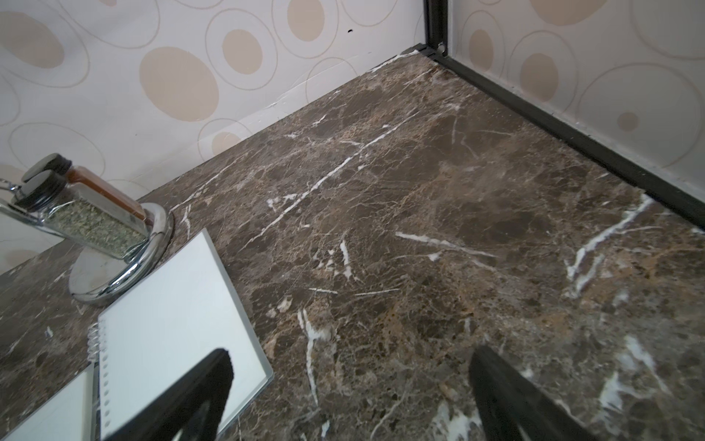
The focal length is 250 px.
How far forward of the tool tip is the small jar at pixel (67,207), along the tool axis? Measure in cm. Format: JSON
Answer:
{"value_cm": 16.7}
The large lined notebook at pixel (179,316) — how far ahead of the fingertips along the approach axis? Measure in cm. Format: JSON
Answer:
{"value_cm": 12.7}
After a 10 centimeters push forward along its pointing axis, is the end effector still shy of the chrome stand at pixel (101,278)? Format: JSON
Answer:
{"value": true}
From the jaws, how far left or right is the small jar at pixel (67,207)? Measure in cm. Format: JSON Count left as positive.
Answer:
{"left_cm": 29.5}
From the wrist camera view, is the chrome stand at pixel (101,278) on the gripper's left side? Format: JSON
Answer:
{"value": true}
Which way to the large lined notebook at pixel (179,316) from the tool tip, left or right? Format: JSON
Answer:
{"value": "left"}
